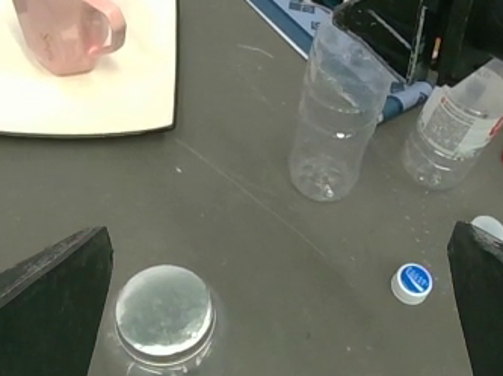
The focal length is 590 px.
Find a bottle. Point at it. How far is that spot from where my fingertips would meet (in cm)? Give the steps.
Where the fingertips would meet: pixel (277, 240), depth ~ 14.9 cm
Bottle: pixel (462, 117), depth ~ 47.4 cm
Forward = object depth - fingertip depth = 47.4 - 14.9 = 32.5 cm
Right of the fingertips ~ 15.1 cm
Down from the fingertips ~ -5.7 cm
Straight-line distance = sqrt(forward**2 + right**2 + down**2) = sqrt(32.5**2 + 15.1**2 + (-5.7)**2) = 36.3 cm
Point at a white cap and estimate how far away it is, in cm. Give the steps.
Location: (411, 283)
Edge pixels: (398, 298), (426, 269)
Apparent span = sqrt((426 - 398)**2 + (298 - 269)**2) = 40 px
Actual span ~ 3.4 cm
Depth = focal length * actual span / apparent span = 590 * 3.4 / 40 = 50.1 cm
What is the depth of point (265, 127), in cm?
57.2
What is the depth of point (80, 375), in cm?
13.0
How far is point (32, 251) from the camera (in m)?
0.461
